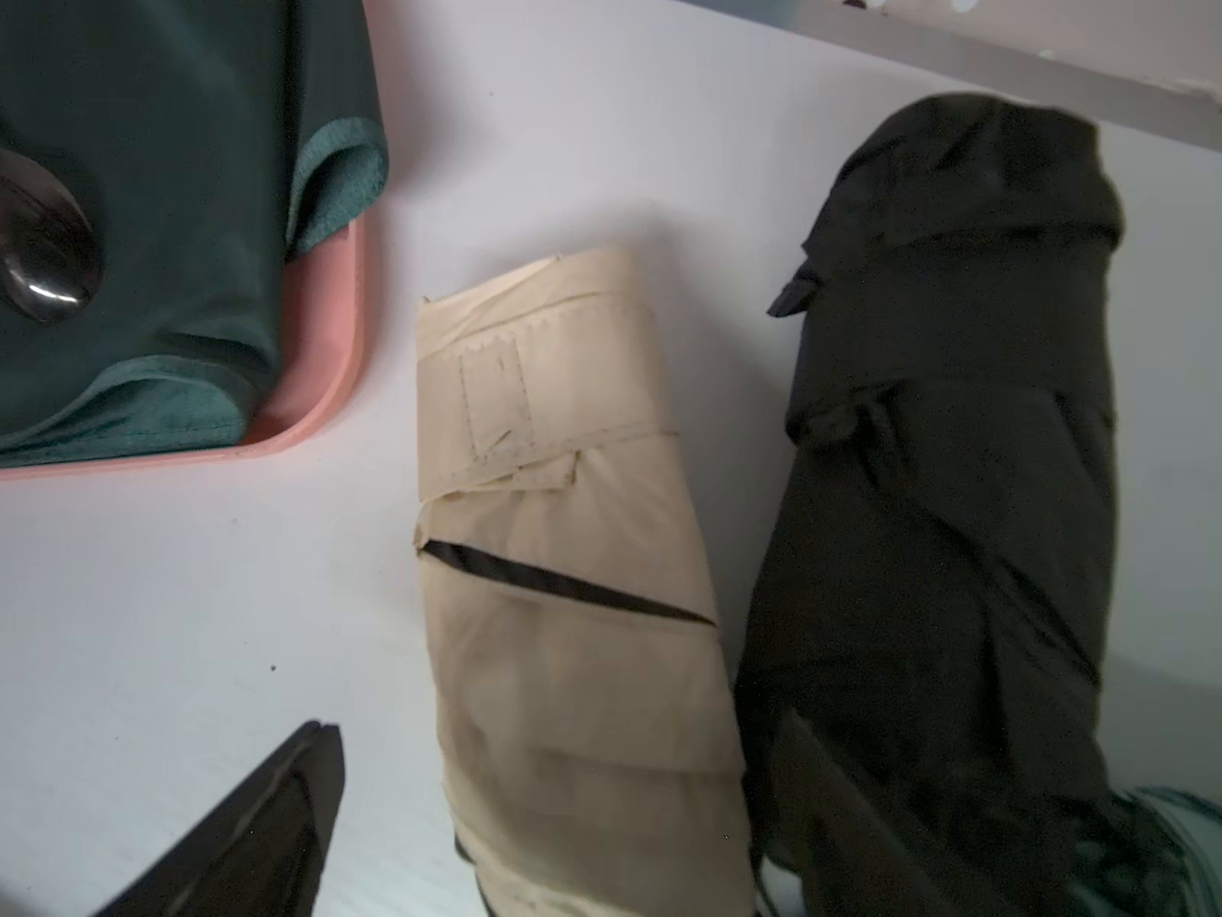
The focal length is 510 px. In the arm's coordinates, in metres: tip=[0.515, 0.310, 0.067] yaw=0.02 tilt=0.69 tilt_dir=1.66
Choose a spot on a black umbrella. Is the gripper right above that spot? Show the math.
Black umbrella: at (944, 444)
Going straight down, the gripper lands at: (555, 738)
Offset right in the picture ≈ 0.077 m
Offset up in the picture ≈ 0.052 m
Picture right, in the arm's axes = (cos(yaw), sin(yaw)) = (cos(0.02), sin(0.02)) = (1.000, 0.020)
Picture up, in the arm's axes = (-sin(yaw), cos(yaw)) = (-0.020, 1.000)
Move = offset right × picture right + offset up × picture up = 0.077 × (1.000, 0.020) + 0.052 × (-0.020, 1.000) = (0.076, 0.054) m
New position = tip + move = (0.515, 0.310) + (0.076, 0.054) = (0.591, 0.364) m
Distance to move = √(0.076² + 0.054²) = 0.093 m
Lined up (within 0.02 m)? 0.093 ≥ 0.02, so no
